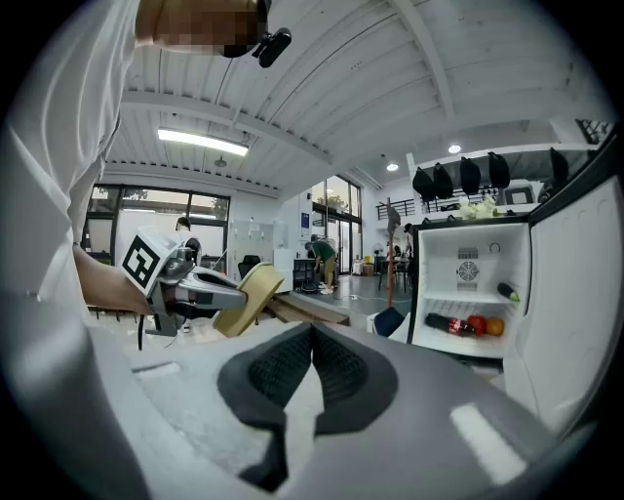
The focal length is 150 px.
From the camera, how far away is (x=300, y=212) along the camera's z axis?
4292 millimetres

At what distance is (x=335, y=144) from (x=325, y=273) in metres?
2.603

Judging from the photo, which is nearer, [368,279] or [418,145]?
[418,145]

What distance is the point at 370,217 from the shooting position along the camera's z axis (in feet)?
20.954

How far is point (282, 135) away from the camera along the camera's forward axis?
1.758 metres

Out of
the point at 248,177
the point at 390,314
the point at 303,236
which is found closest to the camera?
the point at 390,314

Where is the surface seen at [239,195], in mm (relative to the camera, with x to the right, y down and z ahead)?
(-1785, -1285, 3264)

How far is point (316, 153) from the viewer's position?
2.184m

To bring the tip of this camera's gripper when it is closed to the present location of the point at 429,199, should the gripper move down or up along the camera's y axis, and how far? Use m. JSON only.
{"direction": "up", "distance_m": 0.424}

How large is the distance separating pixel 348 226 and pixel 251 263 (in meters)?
4.265

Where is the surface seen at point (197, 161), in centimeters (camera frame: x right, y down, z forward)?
(-226.4, -170.9, 220.8)

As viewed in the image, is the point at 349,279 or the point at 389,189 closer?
the point at 349,279

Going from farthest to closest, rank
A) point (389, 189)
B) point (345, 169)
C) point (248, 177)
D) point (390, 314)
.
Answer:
point (389, 189) → point (248, 177) → point (345, 169) → point (390, 314)

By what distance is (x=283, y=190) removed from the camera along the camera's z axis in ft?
12.098

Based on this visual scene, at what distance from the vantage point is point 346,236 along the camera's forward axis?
5.769 metres

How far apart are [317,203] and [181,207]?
390.7cm

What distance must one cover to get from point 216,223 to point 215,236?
0.324 m

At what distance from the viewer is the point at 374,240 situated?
21.085 feet

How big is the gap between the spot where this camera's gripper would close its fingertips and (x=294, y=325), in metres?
0.011

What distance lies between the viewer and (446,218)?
83.3 cm

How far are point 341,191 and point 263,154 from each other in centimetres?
405.3

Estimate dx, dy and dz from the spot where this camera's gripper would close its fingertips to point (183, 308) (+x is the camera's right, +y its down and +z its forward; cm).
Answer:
(-19.1, 3.8, 6.8)

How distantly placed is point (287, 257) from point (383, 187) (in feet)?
19.813

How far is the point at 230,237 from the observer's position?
2.836 metres

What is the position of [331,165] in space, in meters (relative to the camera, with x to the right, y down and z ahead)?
(0.339, -1.457, 2.376)

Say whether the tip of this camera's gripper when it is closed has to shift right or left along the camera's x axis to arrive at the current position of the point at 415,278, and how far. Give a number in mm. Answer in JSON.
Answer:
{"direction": "right", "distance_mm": 377}

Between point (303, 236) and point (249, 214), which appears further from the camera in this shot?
point (303, 236)
